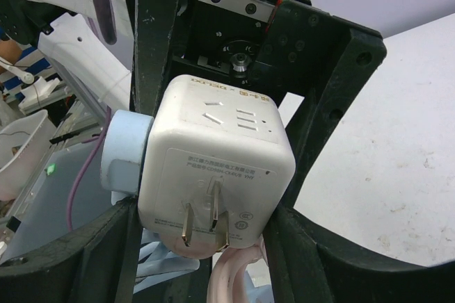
the white rounded plastic cube socket distance to camera = 11 cm
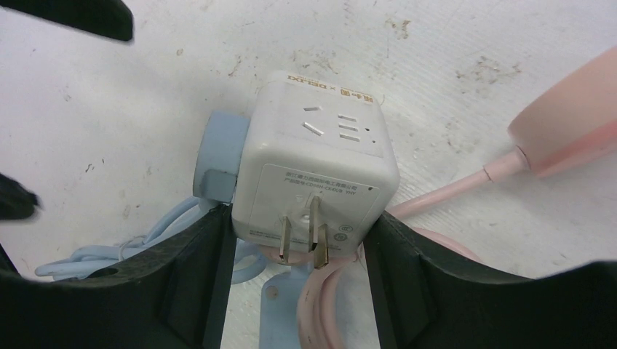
the white adapter distance to camera = 11 cm
